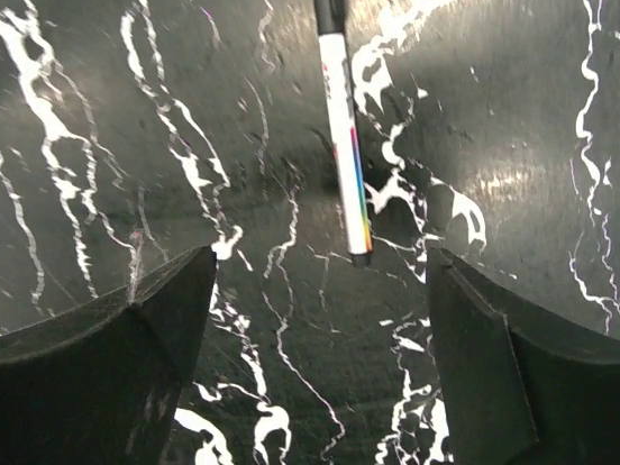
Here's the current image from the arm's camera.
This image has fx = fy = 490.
Horizontally, the marker @ (x=349, y=181) is offset from the gripper to the right.
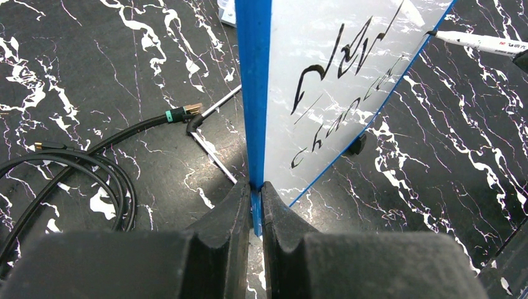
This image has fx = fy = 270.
Horizontally, the whiteboard @ (x=347, y=43) is offset from the gripper to the right.
